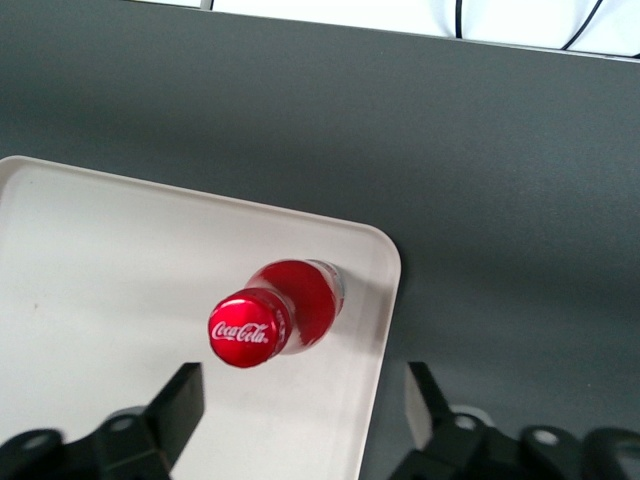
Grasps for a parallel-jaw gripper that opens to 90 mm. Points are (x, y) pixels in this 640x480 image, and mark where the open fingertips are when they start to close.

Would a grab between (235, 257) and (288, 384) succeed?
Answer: Yes

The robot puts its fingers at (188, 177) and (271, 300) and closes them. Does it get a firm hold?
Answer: No

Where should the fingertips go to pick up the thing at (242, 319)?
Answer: [[235, 270], [290, 370]]

